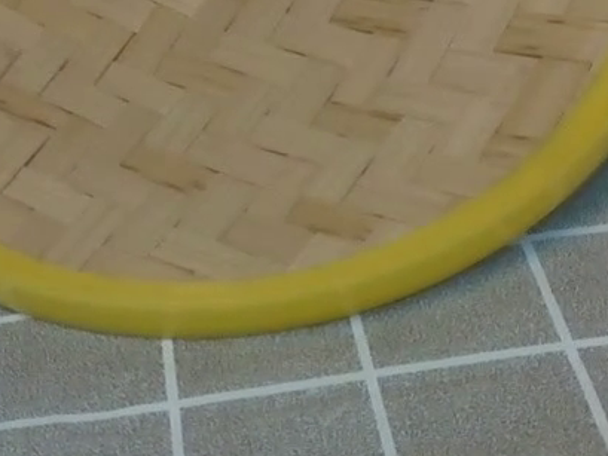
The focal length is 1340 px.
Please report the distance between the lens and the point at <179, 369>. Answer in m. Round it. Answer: The camera is 0.32 meters from the point at <179, 369>.
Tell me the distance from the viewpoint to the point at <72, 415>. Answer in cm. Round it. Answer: 31 centimeters, roughly.
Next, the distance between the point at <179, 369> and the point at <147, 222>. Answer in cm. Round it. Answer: About 5 centimeters apart.
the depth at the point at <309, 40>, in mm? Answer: It's roughly 397 millimeters from the lens.
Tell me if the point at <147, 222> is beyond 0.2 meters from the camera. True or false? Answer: true
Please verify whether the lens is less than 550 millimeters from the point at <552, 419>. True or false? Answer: true
